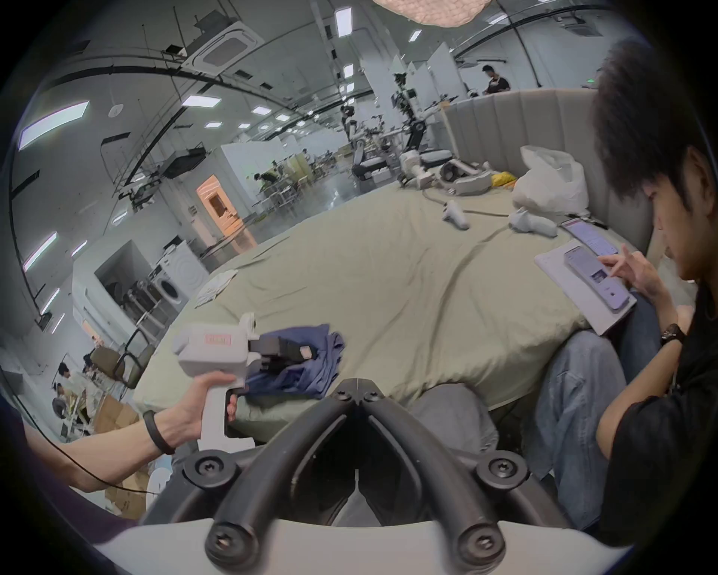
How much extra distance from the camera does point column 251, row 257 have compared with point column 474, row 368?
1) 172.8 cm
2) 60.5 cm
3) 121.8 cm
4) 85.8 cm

4

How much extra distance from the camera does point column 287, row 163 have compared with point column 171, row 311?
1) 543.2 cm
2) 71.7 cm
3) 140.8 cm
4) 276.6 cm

4

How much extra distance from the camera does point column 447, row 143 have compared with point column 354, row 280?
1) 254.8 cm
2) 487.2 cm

1

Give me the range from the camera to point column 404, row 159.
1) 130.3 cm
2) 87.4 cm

2

